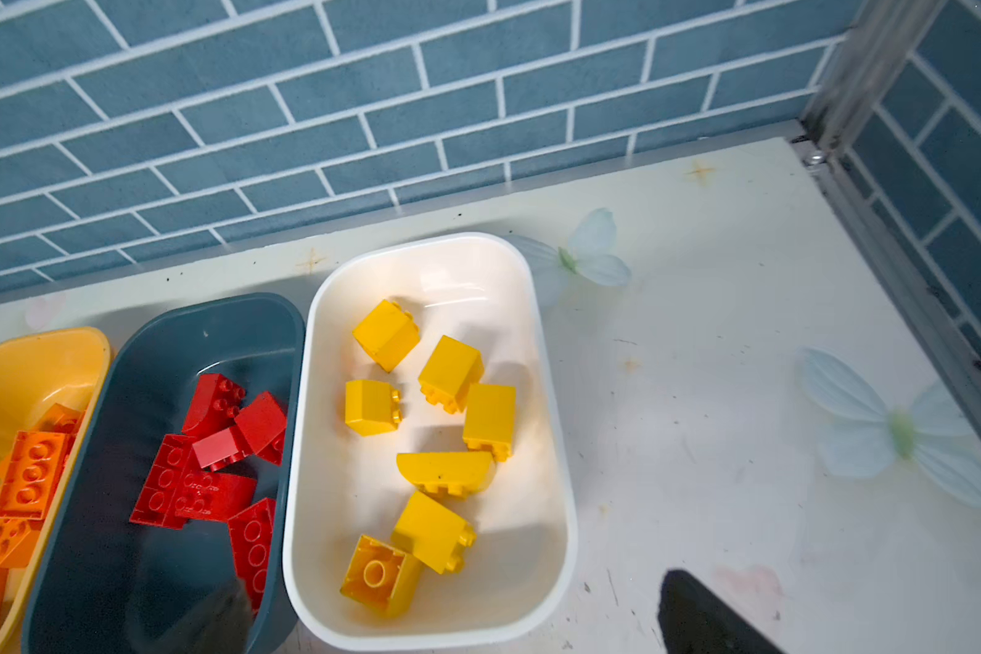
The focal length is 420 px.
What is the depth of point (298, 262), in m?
0.434
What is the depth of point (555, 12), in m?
0.322
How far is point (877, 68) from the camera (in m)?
0.349
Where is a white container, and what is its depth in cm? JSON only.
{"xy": [458, 280], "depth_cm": 34.9}
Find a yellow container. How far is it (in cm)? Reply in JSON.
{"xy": [42, 369], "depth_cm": 39.0}
